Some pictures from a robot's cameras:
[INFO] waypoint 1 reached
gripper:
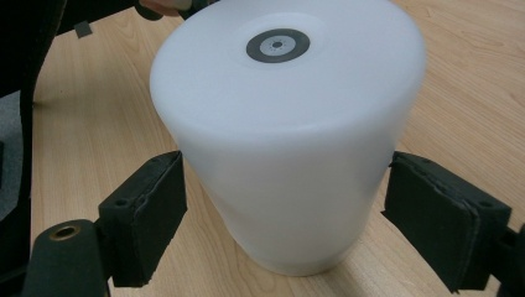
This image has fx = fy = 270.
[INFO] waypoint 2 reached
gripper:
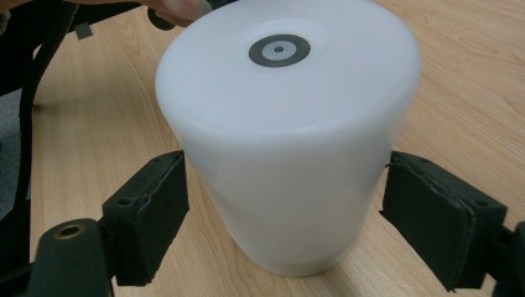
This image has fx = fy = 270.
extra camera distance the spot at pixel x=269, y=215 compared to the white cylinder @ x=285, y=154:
0.02 m
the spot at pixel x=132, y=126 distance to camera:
0.25 m
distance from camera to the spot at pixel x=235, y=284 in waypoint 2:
0.15 m
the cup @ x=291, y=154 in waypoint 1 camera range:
0.06 m
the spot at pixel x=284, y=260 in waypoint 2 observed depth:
0.12 m
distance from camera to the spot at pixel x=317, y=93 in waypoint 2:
0.06 m
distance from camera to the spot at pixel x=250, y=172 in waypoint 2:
0.07 m
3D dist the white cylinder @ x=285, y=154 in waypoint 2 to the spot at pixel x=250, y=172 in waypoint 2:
0.01 m
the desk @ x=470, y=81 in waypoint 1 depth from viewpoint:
0.22 m
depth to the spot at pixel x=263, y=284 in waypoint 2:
0.15 m
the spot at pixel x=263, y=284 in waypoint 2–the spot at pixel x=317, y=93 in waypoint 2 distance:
0.13 m
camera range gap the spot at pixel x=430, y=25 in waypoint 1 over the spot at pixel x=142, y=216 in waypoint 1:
0.21 m
